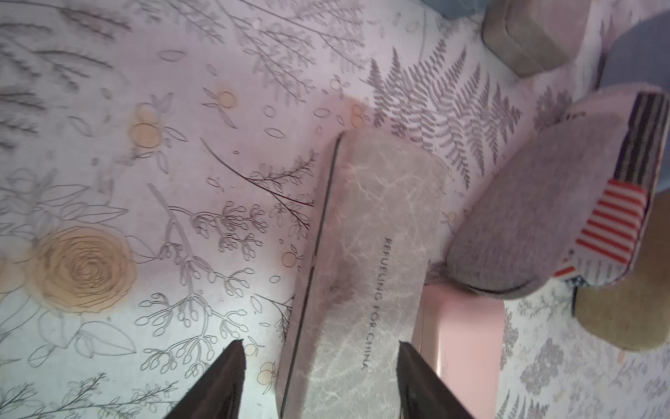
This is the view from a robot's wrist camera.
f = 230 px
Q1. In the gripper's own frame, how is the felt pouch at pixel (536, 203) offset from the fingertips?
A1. 140 mm to the right; 25 mm up; 81 mm forward.

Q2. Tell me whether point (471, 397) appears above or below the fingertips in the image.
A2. Below.

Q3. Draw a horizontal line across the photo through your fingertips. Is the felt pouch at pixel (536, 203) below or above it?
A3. Above.

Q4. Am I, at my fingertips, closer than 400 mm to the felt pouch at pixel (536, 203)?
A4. Yes.

